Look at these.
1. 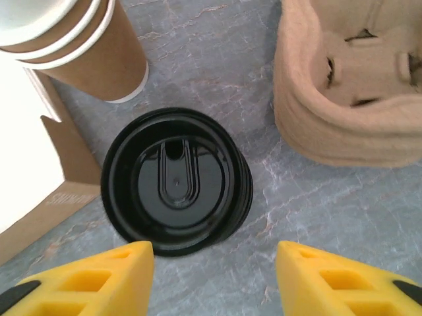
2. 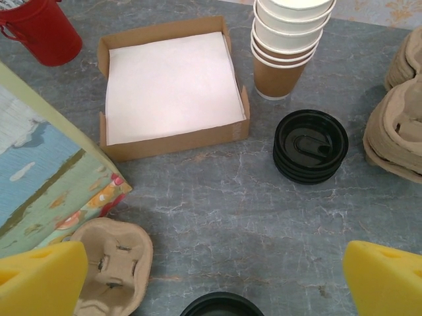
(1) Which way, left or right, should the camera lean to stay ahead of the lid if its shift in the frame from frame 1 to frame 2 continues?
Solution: Right
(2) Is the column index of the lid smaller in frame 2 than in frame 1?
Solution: No
